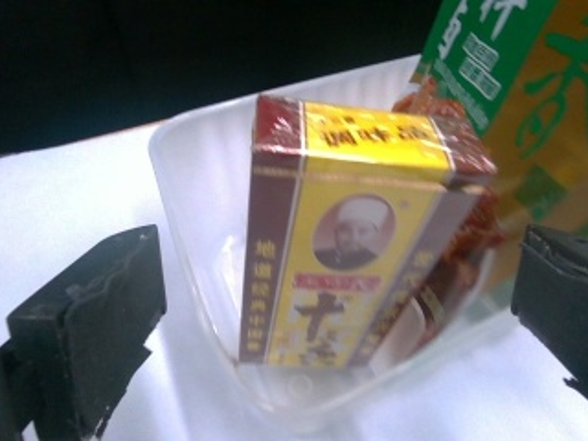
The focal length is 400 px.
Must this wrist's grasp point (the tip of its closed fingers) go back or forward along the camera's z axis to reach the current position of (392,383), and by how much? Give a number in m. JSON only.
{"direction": "forward", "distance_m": 0.070}

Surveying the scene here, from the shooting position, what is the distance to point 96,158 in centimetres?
33.8

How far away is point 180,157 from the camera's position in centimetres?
20.4

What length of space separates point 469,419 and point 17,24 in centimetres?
111.1

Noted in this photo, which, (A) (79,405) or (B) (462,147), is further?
(B) (462,147)

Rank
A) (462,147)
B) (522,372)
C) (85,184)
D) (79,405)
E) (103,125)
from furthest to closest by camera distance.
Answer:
(103,125), (85,184), (522,372), (462,147), (79,405)

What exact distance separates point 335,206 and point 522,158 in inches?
2.79

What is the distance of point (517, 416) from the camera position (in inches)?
7.14

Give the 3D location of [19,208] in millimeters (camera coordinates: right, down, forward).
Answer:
(-203, -9, 299)

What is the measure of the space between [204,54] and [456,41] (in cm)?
104.4

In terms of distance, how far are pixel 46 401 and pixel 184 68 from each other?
3.789ft

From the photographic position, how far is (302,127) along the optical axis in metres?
0.10

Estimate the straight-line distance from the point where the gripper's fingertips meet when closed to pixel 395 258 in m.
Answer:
0.02

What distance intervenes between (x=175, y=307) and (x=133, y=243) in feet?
0.52

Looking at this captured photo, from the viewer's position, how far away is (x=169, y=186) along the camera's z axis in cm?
18.1

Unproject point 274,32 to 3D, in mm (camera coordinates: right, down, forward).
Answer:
(-54, -533, 1127)

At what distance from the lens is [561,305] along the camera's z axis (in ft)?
0.25

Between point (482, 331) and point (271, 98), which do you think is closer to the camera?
point (271, 98)

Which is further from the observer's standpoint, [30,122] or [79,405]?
[30,122]

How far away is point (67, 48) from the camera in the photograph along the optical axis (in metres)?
0.95

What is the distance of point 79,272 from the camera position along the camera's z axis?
71 millimetres

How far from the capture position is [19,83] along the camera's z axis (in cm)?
94.9

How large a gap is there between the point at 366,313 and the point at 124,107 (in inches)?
44.26

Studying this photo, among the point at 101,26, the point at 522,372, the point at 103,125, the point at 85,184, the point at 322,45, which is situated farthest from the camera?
the point at 322,45

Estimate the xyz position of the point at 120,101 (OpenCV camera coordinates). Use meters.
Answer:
(-0.467, -0.319, 1.083)

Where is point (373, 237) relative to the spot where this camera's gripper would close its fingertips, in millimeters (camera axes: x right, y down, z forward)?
(11, -1, 2)

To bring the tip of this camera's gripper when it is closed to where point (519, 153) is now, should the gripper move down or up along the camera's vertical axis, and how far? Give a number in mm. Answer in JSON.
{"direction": "up", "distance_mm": 29}
